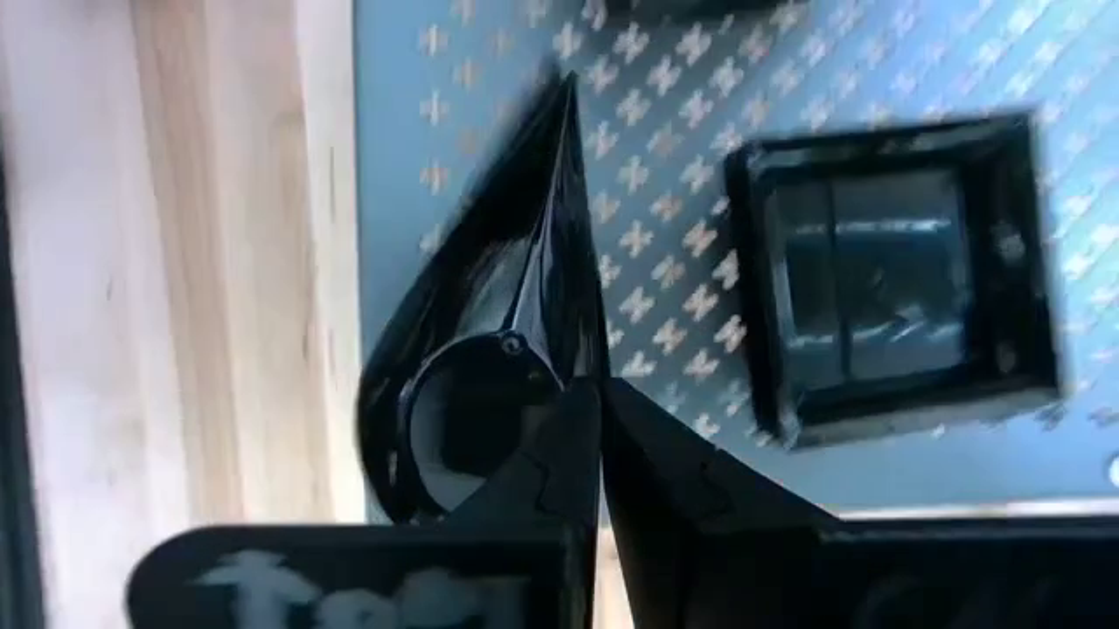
Width across the glossy dark mini shaped plate seen at (x=896, y=285), please. Measured across, the glossy dark mini shaped plate seen at (x=896, y=285) comes to 62mm.
